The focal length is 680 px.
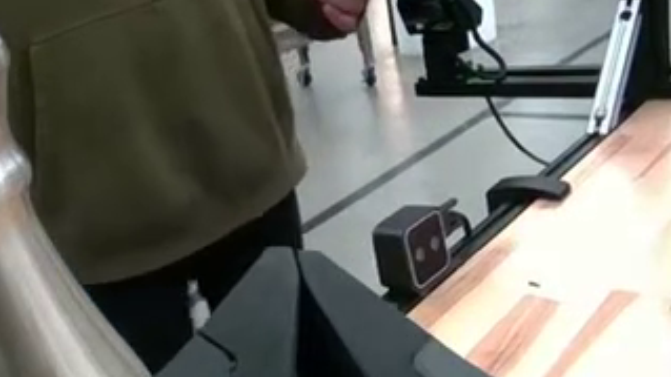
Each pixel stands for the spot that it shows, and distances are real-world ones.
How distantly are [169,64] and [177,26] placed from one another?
1.26 inches

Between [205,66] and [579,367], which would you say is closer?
[579,367]

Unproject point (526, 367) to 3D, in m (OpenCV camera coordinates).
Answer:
(0.102, 0.097, 0.396)

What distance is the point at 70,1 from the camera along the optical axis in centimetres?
49.7

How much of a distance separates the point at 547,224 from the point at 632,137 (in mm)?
179

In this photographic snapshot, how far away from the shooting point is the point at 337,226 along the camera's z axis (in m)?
2.374

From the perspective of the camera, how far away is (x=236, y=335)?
0.243 ft

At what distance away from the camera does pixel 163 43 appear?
0.542 meters

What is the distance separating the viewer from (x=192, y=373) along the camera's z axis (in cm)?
6.6

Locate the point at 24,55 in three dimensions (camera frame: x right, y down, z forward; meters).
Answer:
(-0.238, -0.102, 0.492)

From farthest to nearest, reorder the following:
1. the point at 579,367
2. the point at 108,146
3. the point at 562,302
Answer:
the point at 108,146 > the point at 562,302 > the point at 579,367

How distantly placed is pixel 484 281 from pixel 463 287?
0.015m

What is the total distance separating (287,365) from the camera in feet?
0.230

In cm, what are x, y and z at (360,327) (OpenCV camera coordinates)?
(0.3, 1.6, 7.9)

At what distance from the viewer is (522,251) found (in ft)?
1.675

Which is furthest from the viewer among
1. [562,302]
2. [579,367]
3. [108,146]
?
[108,146]

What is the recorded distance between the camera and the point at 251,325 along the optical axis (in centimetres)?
7.7

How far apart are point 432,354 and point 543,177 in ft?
1.820

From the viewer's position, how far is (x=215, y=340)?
73 millimetres

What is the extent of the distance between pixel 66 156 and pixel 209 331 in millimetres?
492

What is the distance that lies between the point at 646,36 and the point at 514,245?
1.117 ft

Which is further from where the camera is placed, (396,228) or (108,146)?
(108,146)
